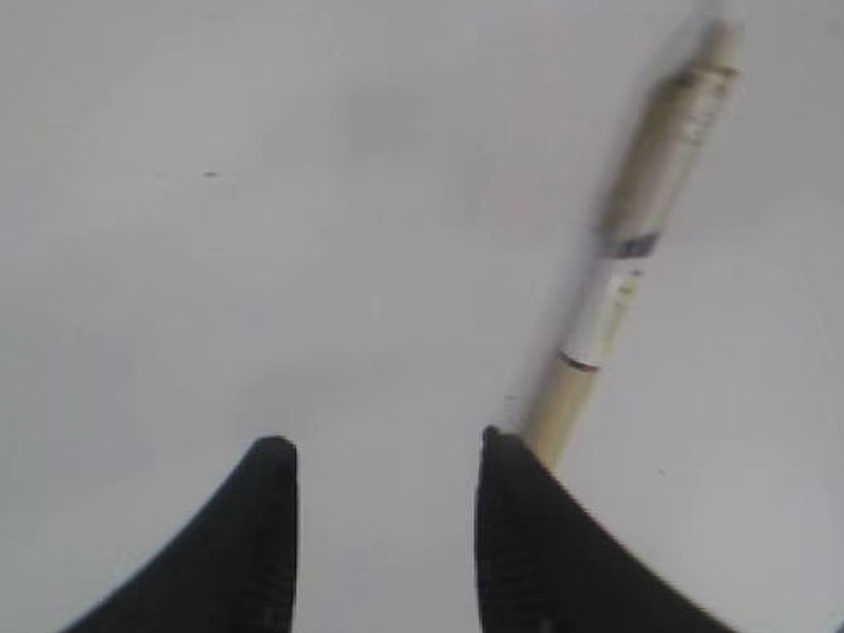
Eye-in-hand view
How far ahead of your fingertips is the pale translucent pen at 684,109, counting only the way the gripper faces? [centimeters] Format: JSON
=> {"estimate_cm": 10.1}
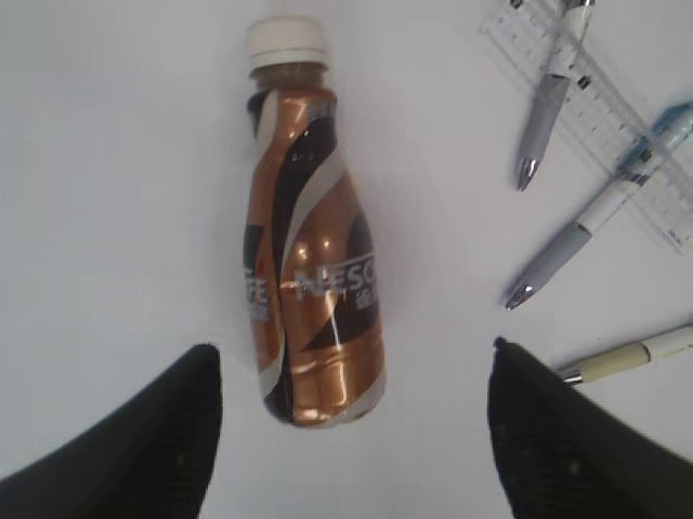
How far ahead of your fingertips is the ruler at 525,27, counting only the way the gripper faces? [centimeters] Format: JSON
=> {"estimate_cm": 17.1}
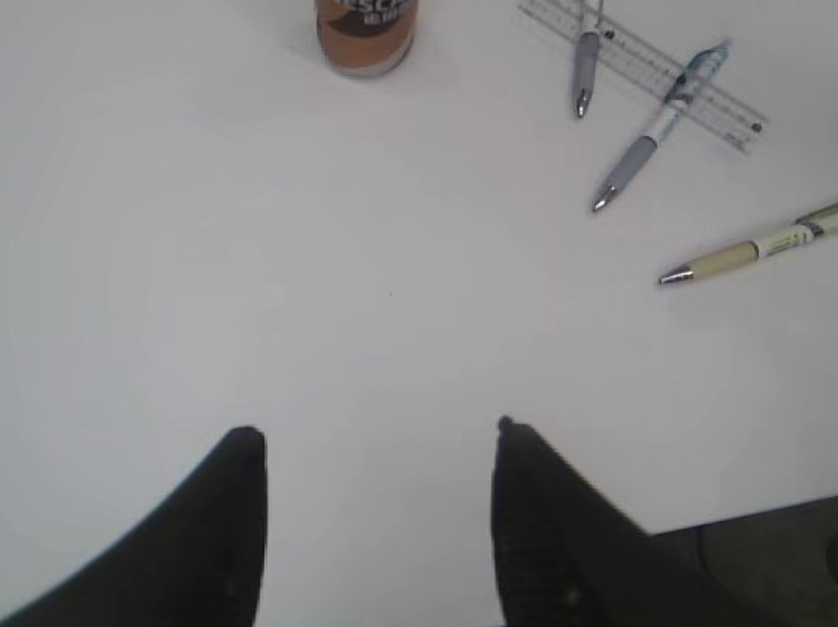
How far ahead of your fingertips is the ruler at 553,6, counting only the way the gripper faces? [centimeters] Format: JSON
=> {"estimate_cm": 39.0}
